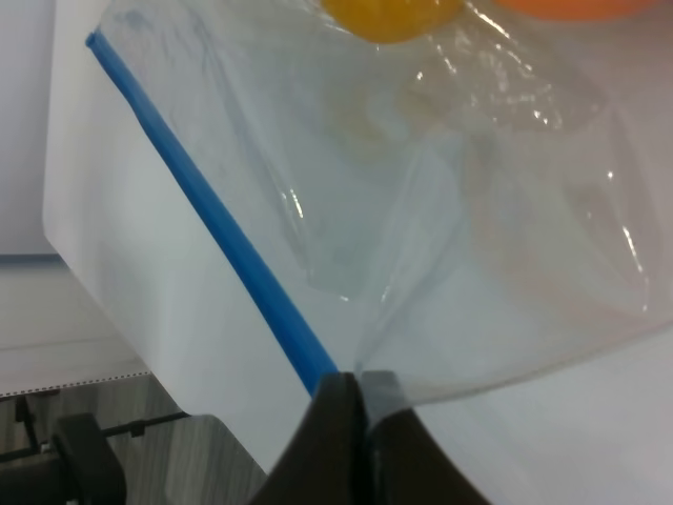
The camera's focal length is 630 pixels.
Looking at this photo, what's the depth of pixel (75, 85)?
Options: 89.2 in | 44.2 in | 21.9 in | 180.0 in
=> 21.9 in
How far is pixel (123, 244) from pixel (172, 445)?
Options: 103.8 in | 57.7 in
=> 57.7 in
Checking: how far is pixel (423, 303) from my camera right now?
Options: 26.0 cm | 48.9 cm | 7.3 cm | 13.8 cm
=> 26.0 cm
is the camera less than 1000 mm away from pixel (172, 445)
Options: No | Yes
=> No
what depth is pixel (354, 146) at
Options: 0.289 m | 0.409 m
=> 0.289 m
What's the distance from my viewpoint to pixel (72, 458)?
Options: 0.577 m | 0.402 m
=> 0.402 m
